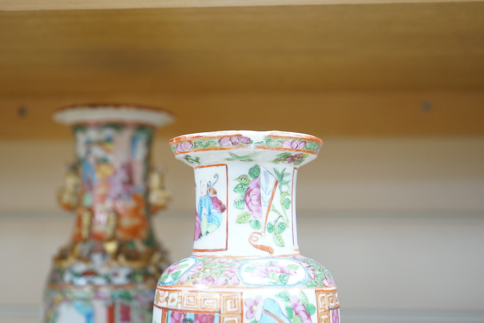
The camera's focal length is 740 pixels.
> Give me the range from the camera to the vase flared rim at 246,146. (Unit: mm) Roughly is fine. Format: JSON
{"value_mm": 383}
> what depth is the vase neck at 113,182 at
(Unit: mm) Roughly is fine. Format: JSON
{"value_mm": 495}
> Would you say the spot at pixel 262,138 sits under 790 millimeters away from the camera? Format: JSON
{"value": true}
> What's the camera's distance to the spot at pixel 81,124? (Unit: mm) Roughly is fine. Format: JSON
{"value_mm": 501}
> Is the spot at pixel 470,243 in excess of 700 millimeters from the lens? Format: JSON
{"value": false}
